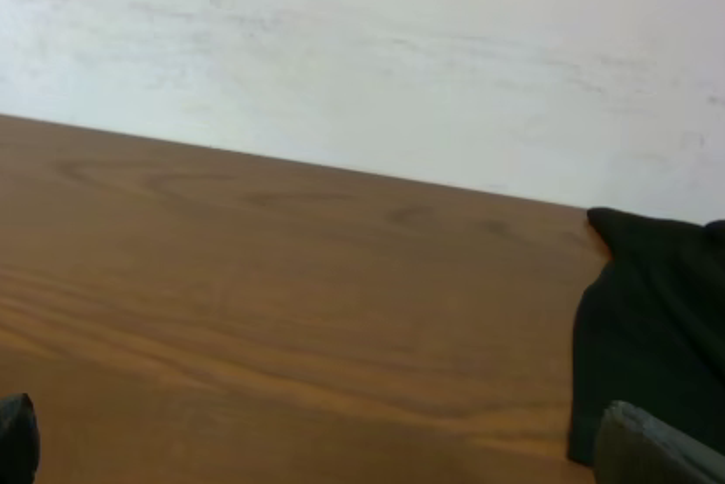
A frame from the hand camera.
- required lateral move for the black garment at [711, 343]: right
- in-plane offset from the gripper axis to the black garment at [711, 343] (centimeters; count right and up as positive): [26.7, -15.3]
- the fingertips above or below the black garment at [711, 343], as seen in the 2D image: below
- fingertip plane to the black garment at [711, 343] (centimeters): 24.7
